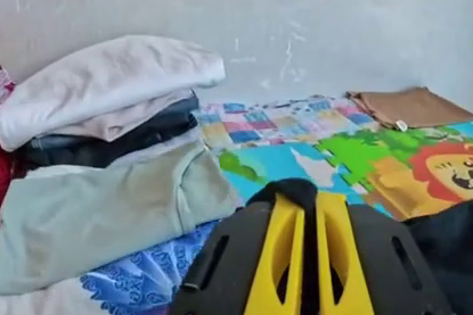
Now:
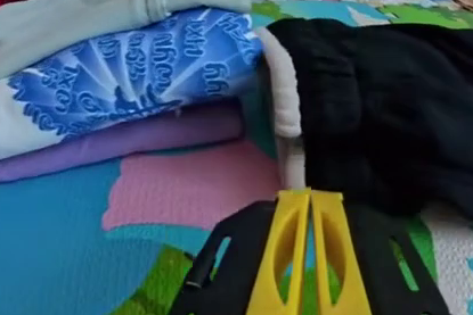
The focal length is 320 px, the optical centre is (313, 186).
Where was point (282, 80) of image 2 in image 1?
hidden
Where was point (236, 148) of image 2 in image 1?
hidden
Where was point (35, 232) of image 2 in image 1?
out of view
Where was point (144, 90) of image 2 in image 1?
hidden
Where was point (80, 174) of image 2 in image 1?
out of view
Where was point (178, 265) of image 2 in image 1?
out of view
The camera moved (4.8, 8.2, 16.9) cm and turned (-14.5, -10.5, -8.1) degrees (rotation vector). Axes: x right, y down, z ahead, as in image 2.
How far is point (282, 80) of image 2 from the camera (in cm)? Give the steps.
In image 1: hidden, so can't triangulate
Depth ≈ 22.5 cm
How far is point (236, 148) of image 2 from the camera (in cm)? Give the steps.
In image 1: hidden, so can't triangulate
Depth ≈ 31.3 cm
